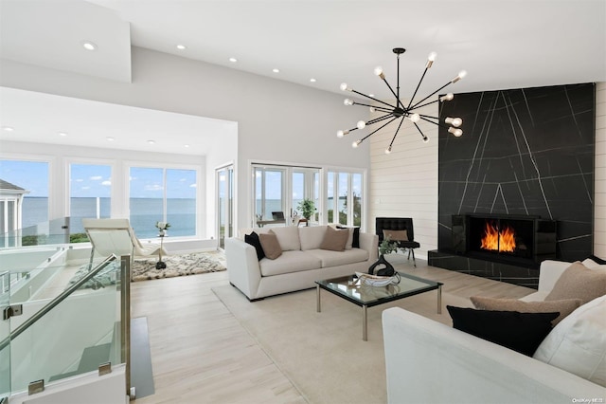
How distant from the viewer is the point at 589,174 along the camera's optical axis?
4.14m

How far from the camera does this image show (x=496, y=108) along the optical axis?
5.03 metres

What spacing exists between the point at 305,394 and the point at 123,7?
416cm

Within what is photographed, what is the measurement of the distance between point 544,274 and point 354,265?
7.49ft

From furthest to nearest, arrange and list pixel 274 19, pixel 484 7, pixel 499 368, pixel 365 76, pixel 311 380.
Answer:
pixel 365 76 > pixel 274 19 > pixel 484 7 > pixel 311 380 > pixel 499 368

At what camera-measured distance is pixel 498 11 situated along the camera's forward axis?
2.77 m

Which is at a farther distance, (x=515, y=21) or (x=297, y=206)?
(x=297, y=206)

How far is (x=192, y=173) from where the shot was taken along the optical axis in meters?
7.89

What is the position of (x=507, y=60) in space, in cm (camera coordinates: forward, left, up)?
(372, -260, 180)

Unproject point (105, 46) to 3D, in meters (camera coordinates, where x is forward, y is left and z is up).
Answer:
(3.53, 2.37, 1.86)

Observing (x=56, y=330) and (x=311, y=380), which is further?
(x=311, y=380)

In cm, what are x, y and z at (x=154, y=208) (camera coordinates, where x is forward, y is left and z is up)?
(752, 380, -16)

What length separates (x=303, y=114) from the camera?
6.30 m

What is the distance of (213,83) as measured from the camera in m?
5.25

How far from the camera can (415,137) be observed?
20.7ft

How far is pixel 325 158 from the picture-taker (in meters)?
6.64

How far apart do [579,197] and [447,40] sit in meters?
3.04

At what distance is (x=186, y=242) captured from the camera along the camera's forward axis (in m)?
6.89

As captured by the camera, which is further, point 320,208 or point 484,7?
point 320,208

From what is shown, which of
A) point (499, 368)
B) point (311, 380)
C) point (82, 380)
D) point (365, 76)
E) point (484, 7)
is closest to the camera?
point (499, 368)

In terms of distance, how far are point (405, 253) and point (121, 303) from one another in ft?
19.3

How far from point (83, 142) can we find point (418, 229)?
742cm

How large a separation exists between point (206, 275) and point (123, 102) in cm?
303
